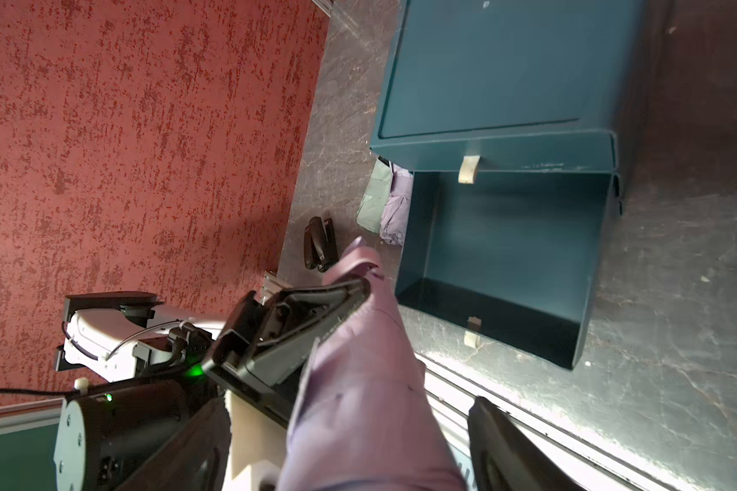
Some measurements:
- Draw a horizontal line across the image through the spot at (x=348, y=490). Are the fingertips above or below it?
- above
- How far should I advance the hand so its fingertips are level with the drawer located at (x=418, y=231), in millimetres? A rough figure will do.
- about 286 mm
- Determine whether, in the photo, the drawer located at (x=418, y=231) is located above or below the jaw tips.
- above
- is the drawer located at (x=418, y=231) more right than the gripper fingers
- yes
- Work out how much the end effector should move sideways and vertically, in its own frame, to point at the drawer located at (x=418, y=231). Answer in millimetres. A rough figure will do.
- right: 95 mm; down: 57 mm
